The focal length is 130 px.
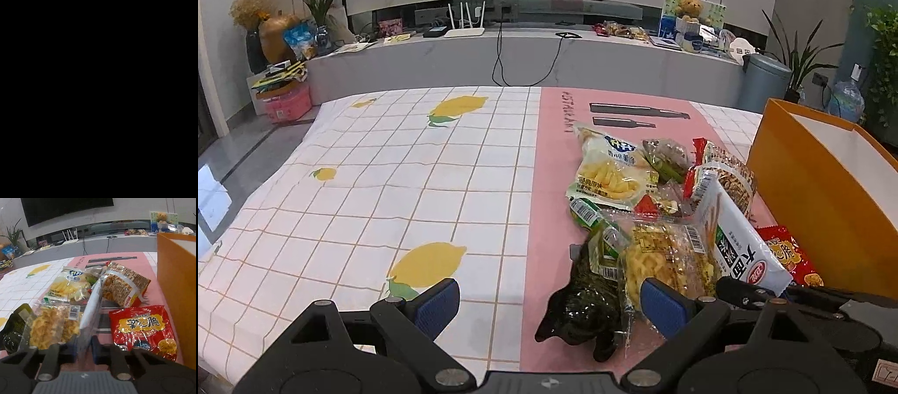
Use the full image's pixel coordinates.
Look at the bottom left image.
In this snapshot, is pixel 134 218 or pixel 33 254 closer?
pixel 134 218

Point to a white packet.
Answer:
(90,307)

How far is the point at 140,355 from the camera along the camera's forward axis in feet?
0.246

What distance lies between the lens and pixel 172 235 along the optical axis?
24.0 centimetres

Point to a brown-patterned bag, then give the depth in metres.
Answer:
(123, 286), 0.206 metres

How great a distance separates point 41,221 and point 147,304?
5.861 feet

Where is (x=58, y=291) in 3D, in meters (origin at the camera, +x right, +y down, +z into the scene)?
(-0.084, -0.010, 0.277)

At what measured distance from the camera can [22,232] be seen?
1.639 metres

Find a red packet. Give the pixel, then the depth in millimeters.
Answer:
(142, 329), 154 millimeters

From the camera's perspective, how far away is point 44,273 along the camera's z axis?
0.461m

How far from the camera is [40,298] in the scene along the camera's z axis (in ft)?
0.996

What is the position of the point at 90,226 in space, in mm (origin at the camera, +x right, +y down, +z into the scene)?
(-77, -883, 1551)

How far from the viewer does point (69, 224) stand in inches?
60.95

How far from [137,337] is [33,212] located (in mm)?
1919

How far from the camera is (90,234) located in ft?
5.240

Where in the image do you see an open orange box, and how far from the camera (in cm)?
[191, 293], 12.8 cm

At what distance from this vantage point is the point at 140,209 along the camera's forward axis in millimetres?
1320

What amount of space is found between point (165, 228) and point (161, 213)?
20.7 cm

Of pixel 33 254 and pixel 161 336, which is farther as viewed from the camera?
pixel 33 254

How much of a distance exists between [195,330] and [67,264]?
45.0 cm
